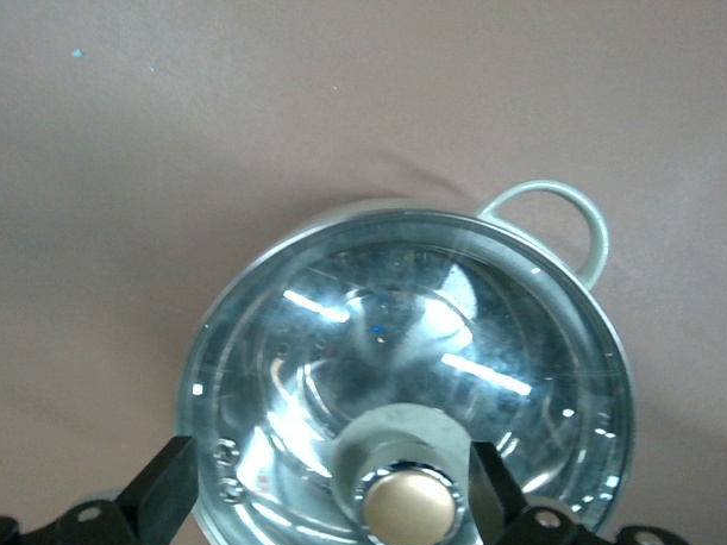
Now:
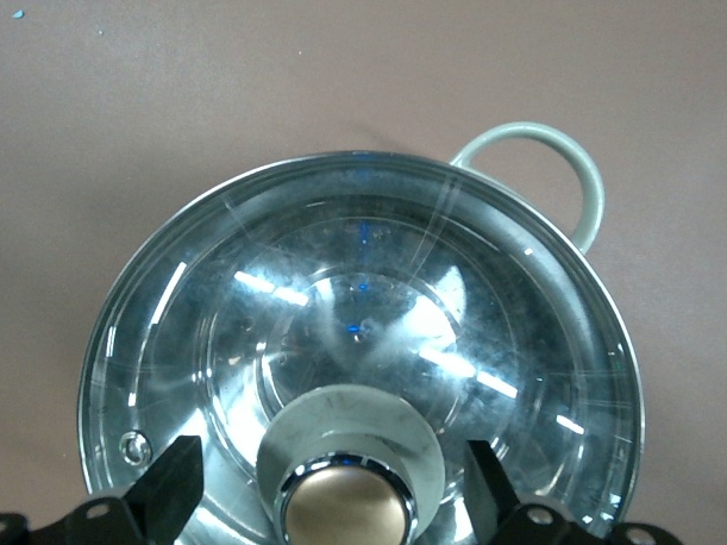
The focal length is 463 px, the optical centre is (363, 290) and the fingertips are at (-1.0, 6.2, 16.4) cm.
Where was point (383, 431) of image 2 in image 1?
[432, 440]
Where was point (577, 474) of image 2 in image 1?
[579, 465]
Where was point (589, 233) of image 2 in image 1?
[595, 272]
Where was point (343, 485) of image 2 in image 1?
[405, 485]
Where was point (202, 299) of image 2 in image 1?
[261, 321]
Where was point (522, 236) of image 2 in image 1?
[534, 269]
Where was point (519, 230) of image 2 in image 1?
[531, 266]
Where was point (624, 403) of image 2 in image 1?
[619, 398]
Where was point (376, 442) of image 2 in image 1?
[427, 449]
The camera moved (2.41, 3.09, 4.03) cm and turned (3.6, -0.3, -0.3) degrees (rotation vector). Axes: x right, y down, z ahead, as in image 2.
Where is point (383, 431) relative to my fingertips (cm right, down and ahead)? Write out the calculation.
Match in image 1: (432, 440)
Lens distortion: small
Without the rotation = (432, 440) rotated by (-3.6, 0.3, 0.3) degrees = (435, 473)
Disparity in x = 435 - 383 = 52 px
Pixels from centre = 435 - 363 = 72 px
Depth = (focal length * move right - pixels from centre * move ahead) / disparity = (463 * 2.41 - 72 * 4.03) / 52 = (1115.83 - 290.16) / 52 = 825.67 / 52 = 15.9 cm
Right of the camera = (x - centre x) * depth / focal length = (383 - 363) * 15.9 / 463 = 0.7 cm
Down from the camera = (y - centre y) * depth / focal length = (431 - 290) * 15.9 / 463 = 4.8 cm
Offset = (right, down, depth) - fingertips = (0.7, 4.8, 15.9) - (-1.0, 6.2, 16.4) = (1.7, -1.4, -0.5) cm
Between the fingers? maybe
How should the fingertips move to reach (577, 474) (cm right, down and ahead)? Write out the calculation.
Match in image 1: (579, 465)
Lens distortion: small
Without the rotation = (579, 465) rotated by (-3.6, 0.3, 0.3) degrees = (587, 501)
Disparity in y = 501 - 474 = 27 px
Pixels from centre = 501 - 290 = 211 px
Depth = (focal length * move down - pixels from centre * move ahead) / disparity = (463 * 3.09 - 211 * 4.03) / 27 = (1430.67 - 850.33) / 27 = 580.34 / 27 = 21.5 cm
Right of the camera: about 10.1 cm
Down from the camera: about 8.6 cm
Offset = (right, down, depth) - fingertips = (10.1, 8.6, 21.5) - (-1.0, 6.2, 16.4) = (11.1, 2.4, 5.1) cm
Between the fingers? no
